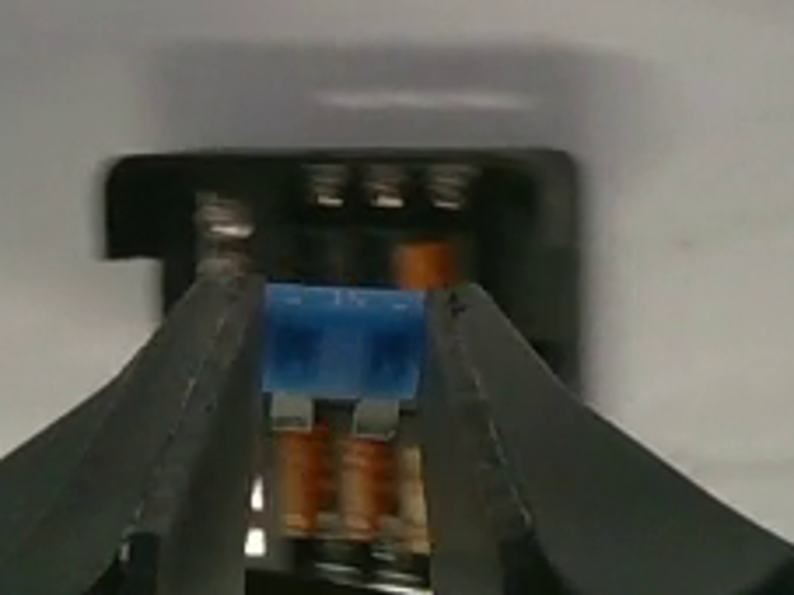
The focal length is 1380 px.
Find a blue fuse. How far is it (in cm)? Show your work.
Position in the image: (337, 344)
Edge pixels: (342, 398), (348, 287)
Apparent size = sqrt((348 - 342)^2 + (398 - 287)^2) = 111 px
Physical size: about 1.2 cm
Distance from the camera = focal length * physical size / apparent size = 1380 * 1.2 / 111 = 14.9 cm
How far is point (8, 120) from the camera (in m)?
0.31
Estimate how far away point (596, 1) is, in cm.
25.7
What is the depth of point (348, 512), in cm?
24.7
